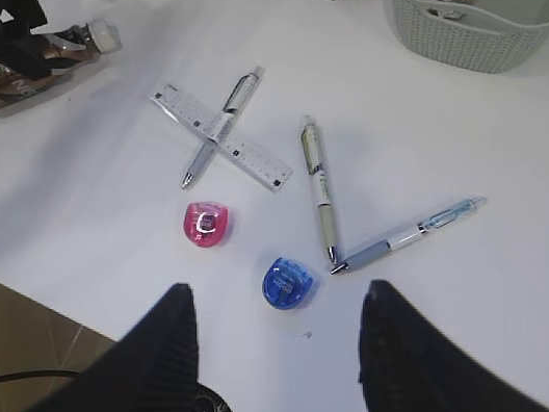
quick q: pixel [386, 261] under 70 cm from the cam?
Yep.
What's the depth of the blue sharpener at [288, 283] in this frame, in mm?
434
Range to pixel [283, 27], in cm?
54.1
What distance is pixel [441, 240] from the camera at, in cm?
44.7
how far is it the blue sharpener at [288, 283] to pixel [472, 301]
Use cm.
15.3
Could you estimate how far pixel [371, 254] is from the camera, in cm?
44.2
